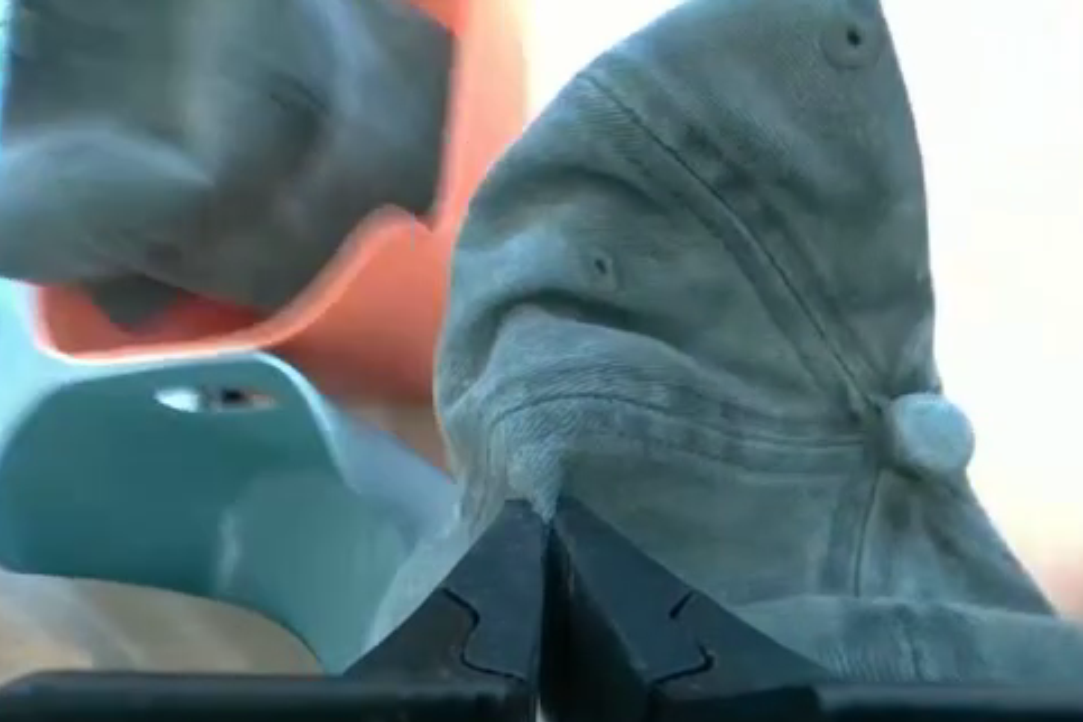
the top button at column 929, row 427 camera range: 131mm.
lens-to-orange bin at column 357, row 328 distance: 260mm.
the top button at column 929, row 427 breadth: 16mm.
